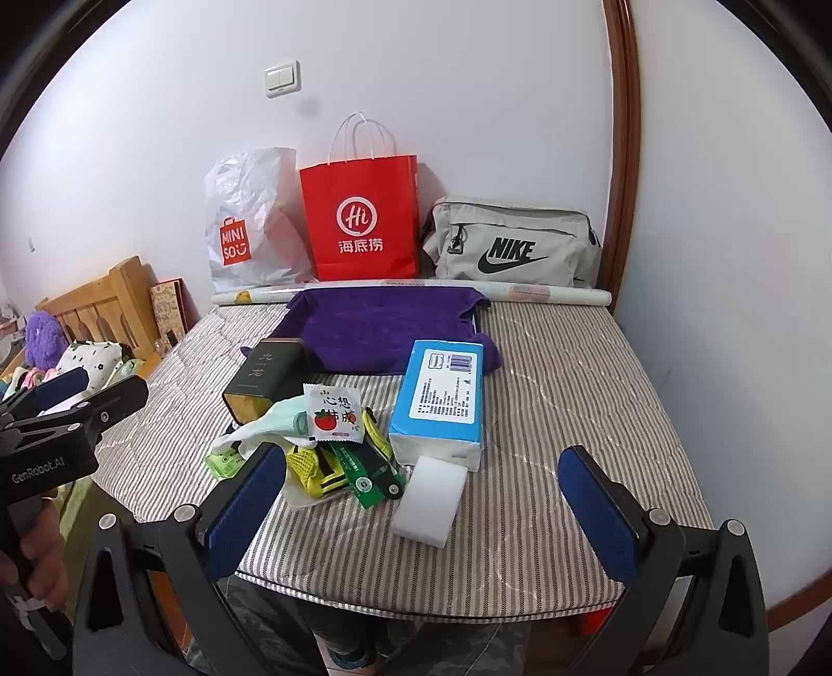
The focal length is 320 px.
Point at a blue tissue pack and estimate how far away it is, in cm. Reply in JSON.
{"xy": [437, 414], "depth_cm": 31.1}
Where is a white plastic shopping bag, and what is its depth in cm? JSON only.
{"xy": [255, 247], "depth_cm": 58.0}
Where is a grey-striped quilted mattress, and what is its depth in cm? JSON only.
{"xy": [570, 381], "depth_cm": 42.9}
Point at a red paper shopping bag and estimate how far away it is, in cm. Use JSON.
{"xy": [362, 205], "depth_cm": 58.7}
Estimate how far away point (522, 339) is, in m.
0.52
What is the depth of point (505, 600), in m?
0.21
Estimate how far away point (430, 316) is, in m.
0.56
